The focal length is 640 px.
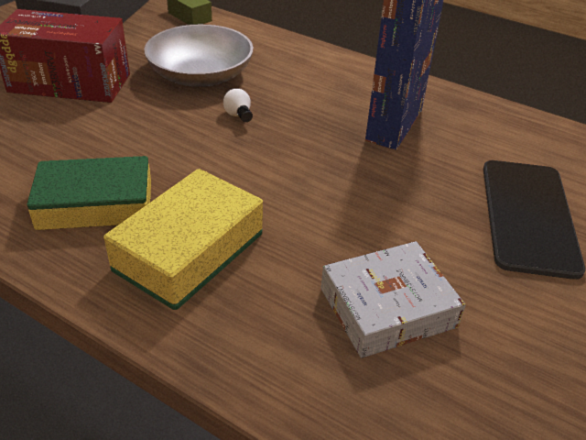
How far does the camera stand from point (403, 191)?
0.620 m

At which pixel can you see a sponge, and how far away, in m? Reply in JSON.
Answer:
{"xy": [88, 192], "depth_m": 0.554}

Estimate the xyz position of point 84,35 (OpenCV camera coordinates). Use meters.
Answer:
(-0.225, -0.199, 0.687)

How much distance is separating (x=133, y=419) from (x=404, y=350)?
3.174 ft

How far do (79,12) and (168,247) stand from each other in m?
0.425

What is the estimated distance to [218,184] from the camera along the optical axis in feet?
1.811

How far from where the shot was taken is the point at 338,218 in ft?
1.921

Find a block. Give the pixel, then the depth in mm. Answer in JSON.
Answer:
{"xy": [190, 11], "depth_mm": 863}

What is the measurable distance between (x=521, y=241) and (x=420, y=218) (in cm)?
9.0

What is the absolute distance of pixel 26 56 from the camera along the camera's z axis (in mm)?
694

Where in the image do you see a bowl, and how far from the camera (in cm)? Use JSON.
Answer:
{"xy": [199, 54], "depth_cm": 80.4}

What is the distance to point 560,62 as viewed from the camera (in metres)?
2.555

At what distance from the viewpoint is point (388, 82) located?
2.058 feet

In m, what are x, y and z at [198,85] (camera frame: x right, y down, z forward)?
(-0.109, -0.154, 0.731)

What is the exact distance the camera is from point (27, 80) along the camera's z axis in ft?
2.343

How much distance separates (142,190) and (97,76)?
0.690ft

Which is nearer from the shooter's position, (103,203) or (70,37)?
(103,203)

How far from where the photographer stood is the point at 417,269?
501mm

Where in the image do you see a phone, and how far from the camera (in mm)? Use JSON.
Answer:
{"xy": [531, 221], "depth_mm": 580}

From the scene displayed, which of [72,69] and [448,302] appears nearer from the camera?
[448,302]
